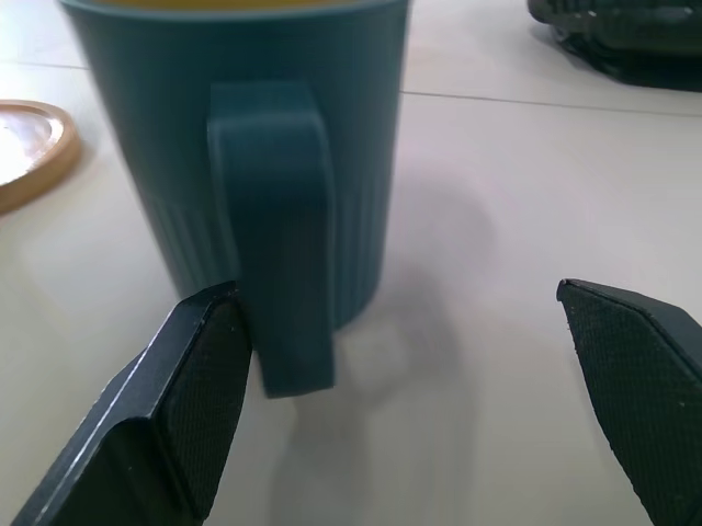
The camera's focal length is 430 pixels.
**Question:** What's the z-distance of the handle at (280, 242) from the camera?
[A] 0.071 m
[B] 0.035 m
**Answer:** A

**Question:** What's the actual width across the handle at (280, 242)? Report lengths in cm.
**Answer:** 1.6 cm

